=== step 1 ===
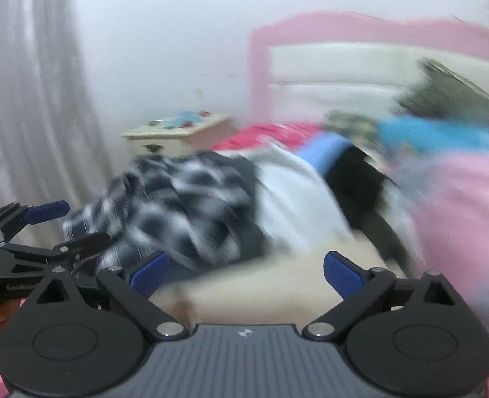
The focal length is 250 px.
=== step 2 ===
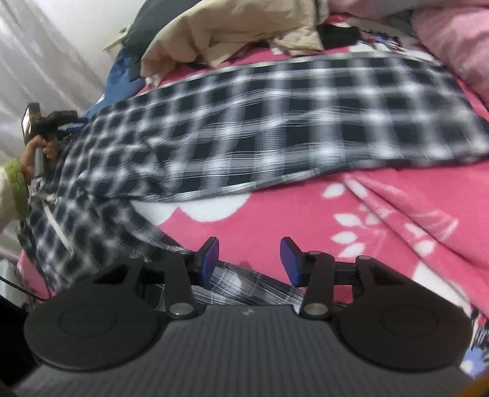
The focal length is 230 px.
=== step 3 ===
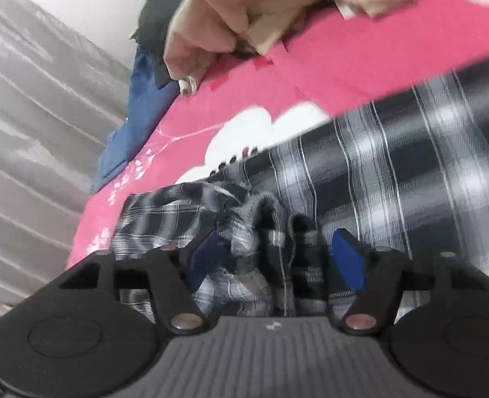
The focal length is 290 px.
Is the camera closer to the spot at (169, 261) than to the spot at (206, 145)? Yes
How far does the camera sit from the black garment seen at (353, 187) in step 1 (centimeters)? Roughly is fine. 35
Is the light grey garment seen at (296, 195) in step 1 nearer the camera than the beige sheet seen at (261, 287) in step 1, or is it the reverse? beige sheet
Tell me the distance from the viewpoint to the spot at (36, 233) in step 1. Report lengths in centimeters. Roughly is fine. 107
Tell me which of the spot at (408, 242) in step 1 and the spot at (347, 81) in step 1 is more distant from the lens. spot at (347, 81) in step 1
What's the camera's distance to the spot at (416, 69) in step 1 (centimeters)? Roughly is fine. 76
